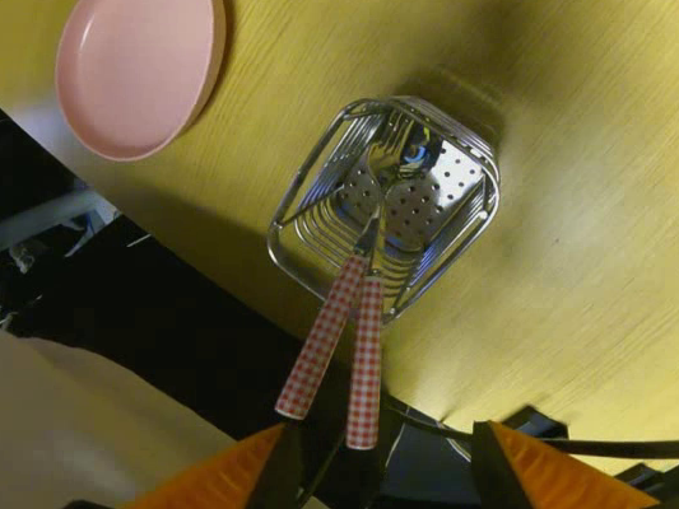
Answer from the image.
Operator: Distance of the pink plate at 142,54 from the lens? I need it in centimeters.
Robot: About 27.7 cm.
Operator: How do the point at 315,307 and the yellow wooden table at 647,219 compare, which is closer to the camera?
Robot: Looks like the yellow wooden table at 647,219.
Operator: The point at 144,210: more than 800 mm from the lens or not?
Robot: No
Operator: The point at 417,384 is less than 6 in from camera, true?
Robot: No
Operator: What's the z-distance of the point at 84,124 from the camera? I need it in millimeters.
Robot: That's 316 mm.
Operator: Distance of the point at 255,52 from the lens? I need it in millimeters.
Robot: I'd estimate 252 mm.
